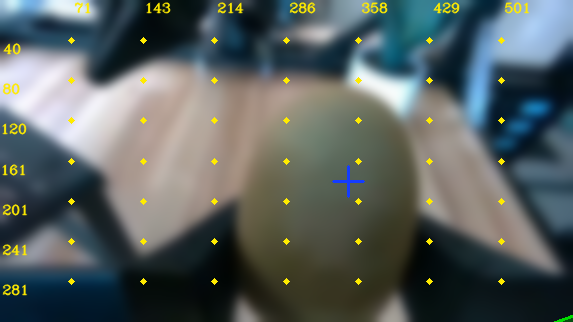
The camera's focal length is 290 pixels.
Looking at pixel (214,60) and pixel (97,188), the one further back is pixel (214,60).
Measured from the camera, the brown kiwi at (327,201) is 6.9 cm away.
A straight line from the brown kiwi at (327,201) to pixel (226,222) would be 3.1 cm long.
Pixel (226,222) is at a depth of 8.2 cm.
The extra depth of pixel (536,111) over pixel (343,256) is 46.3 cm.
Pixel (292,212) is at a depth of 7.0 cm.
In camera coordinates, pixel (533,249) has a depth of 29.6 cm.
